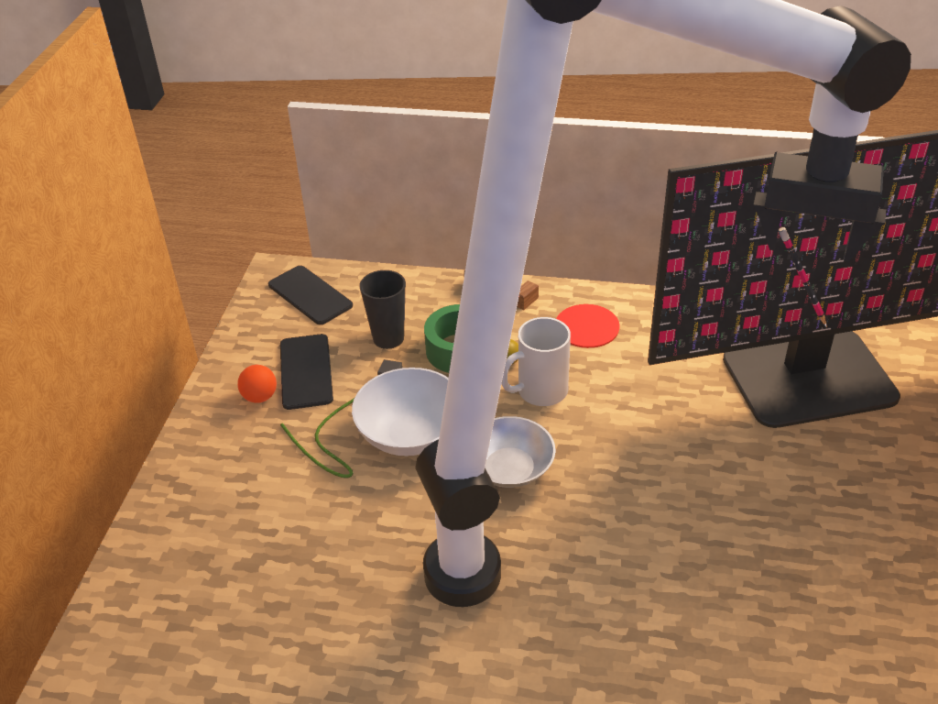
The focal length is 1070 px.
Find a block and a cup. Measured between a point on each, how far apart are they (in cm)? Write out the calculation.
Block: at (528, 294), depth ≈ 171.2 cm
Cup: at (385, 306), depth ≈ 159.8 cm
Gap across the image ≈ 22.2 cm
Depth gap = 171.2 - 159.8 = 11.4 cm
Straight-line distance = √(gap across the image² + depth gap²) = √(22.2² + 11.4²) = 25.0 cm
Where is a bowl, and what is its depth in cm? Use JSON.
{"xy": [401, 410], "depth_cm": 155.9}
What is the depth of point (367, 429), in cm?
151.2
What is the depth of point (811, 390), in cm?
155.6
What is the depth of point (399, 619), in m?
1.302
